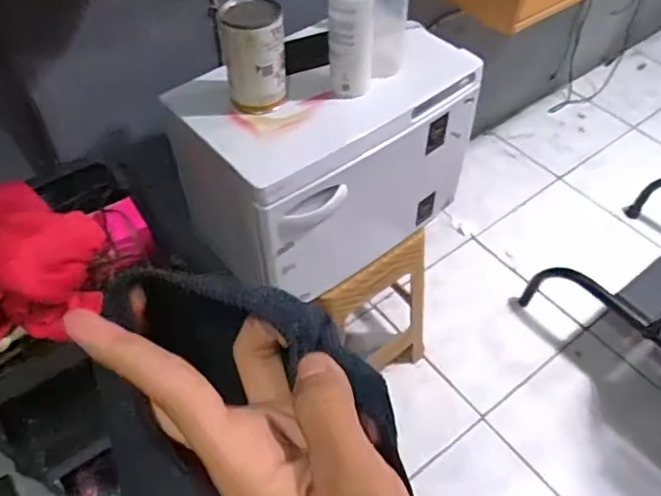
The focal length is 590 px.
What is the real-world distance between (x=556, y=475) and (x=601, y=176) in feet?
3.215

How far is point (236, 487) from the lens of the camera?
0.188 m

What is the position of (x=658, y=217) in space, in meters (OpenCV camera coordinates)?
(0.914, -0.083, 1.680)

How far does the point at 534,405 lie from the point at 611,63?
1.364m

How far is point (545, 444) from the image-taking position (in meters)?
1.357

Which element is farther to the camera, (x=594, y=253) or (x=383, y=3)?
(x=594, y=253)

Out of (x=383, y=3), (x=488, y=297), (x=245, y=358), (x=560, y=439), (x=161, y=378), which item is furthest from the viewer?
(x=488, y=297)

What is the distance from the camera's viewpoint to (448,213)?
1739 millimetres

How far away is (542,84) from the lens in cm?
206.1

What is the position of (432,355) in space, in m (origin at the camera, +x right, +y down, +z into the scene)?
(0.257, 0.273, 1.490)

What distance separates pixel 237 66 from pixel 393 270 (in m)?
0.517

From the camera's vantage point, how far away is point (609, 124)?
200.6 centimetres

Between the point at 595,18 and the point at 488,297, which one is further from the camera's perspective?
the point at 595,18

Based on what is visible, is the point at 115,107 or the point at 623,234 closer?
the point at 115,107

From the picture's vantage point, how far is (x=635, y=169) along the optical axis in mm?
1869

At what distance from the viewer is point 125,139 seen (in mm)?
934

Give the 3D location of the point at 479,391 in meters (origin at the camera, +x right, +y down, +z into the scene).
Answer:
(0.365, 0.354, 1.450)

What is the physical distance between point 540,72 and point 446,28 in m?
0.501

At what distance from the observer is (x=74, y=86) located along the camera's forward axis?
2.884 feet

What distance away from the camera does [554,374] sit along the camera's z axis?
142.9cm

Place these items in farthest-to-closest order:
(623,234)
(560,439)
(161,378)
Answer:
(623,234) → (560,439) → (161,378)

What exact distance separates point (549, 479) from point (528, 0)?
39.52 inches

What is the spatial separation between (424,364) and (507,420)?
23.2cm
